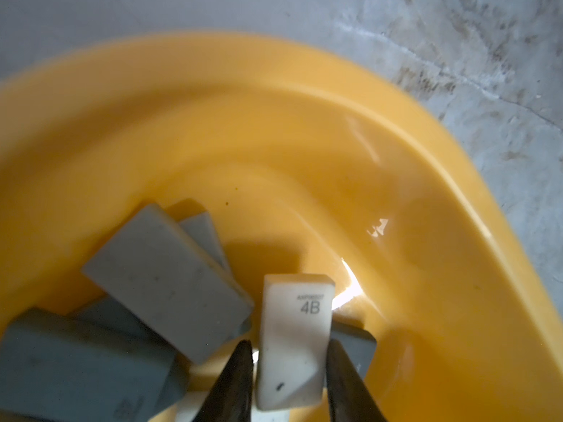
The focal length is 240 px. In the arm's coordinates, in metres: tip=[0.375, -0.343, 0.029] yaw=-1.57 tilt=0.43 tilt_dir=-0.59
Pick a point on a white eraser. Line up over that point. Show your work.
White eraser: at (295, 327)
Going straight down, the gripper lands at: (291, 352)
Error right in the image ≈ -0.002 m
Error up in the image ≈ 0.016 m
Image right, in the arm's axes = (cos(yaw), sin(yaw)) = (cos(-1.57), sin(-1.57)) = (0.001, -1.000)
Image up, in the arm's axes = (-sin(yaw), cos(yaw)) = (1.000, 0.001)
Move = error right · image right + error up · image up = -0.002 · (0.001, -1.000) + 0.016 · (1.000, 0.001) = (0.016, 0.002) m
Goal = tip + move = (0.375, -0.343) + (0.016, 0.002) = (0.391, -0.341) m
Distance to move = √(0.016² + 0.002²) = 0.016 m
Already lined up (within 0.02 m)? 0.016 < 0.02, so yes
